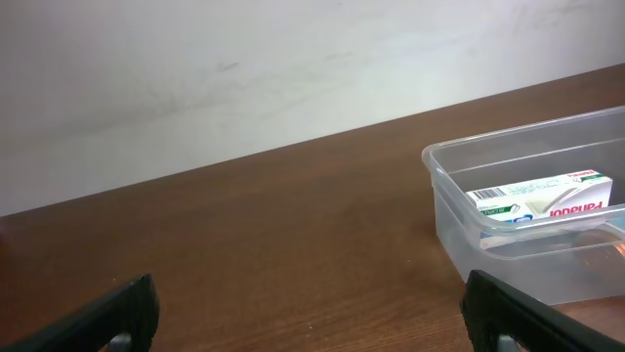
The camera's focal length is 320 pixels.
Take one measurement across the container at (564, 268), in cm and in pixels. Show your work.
Real span ~ 15.4 cm
Edges: (522, 126), (555, 303)
Apparent span = sqrt((555 - 522)**2 + (303 - 126)**2) = 180 px
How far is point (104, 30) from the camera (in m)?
0.493
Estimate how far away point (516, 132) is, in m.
0.296
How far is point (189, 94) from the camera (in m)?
0.555
